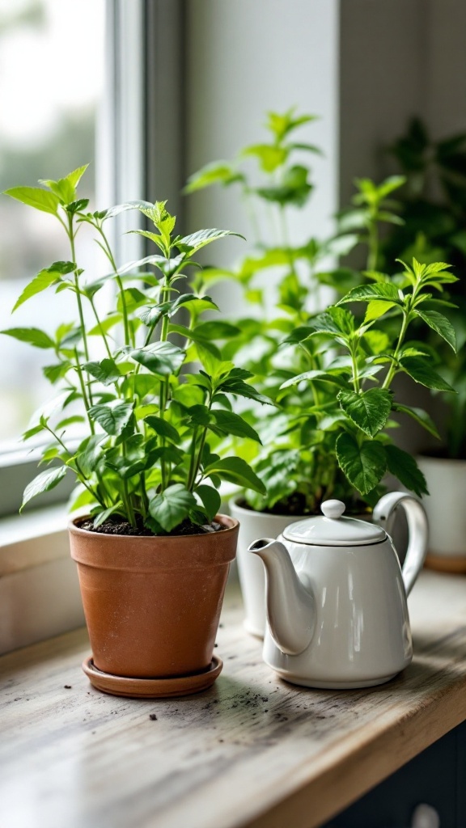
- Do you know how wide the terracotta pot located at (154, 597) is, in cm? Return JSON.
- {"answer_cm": 15.4}
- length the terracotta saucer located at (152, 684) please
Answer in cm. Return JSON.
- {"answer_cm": 10.9}
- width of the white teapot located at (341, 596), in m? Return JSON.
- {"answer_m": 0.155}
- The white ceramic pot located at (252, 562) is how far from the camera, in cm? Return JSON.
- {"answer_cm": 144.4}
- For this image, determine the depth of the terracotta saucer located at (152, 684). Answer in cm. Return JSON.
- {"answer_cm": 127.6}
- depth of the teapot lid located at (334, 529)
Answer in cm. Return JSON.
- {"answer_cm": 131.2}
